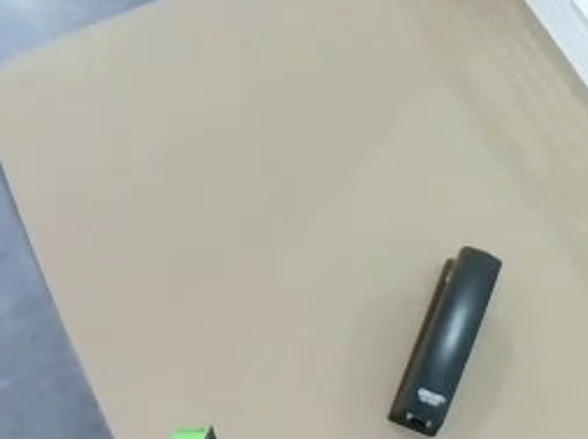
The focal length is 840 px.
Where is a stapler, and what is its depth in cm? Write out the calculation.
Position in the image: (442, 342)
Endpoints: (411, 430), (478, 250)
Span in the image = √((478 − 411)² + (430 − 250)²) = 192 px
True span ≈ 12.0 cm
Distance = focal length × true span ÷ span in the image = 840 × 12.0 ÷ 192 = 52.5 cm
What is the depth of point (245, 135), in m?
0.59
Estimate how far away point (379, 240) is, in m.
0.58
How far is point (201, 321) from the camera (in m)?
0.53
